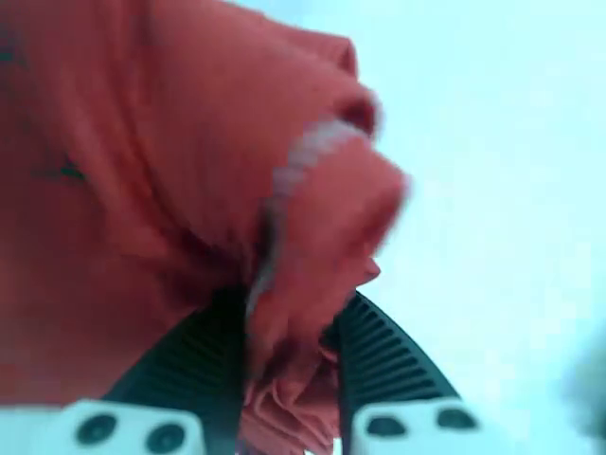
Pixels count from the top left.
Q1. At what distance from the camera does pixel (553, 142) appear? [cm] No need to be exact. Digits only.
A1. 14

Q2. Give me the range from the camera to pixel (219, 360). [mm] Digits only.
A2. 94

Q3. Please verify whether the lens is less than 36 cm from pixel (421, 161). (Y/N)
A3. Y

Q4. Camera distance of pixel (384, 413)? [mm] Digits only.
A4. 76

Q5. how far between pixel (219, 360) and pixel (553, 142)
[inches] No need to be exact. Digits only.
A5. 5

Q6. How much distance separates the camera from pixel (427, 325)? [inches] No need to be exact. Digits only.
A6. 7

